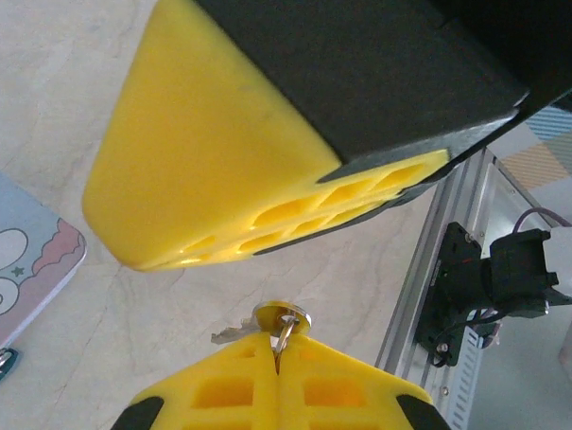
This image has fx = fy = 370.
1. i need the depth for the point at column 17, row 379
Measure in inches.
I'd say 9.9 inches.
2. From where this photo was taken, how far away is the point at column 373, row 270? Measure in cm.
Approximately 45.7 centimeters.
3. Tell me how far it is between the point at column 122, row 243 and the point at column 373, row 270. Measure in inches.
Around 16.7 inches, point to point.
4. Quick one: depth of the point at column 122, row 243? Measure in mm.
Estimated at 60 millimeters.
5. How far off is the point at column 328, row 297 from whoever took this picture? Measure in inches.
It's roughly 16.1 inches from the lens.
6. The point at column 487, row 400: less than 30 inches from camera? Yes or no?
Yes
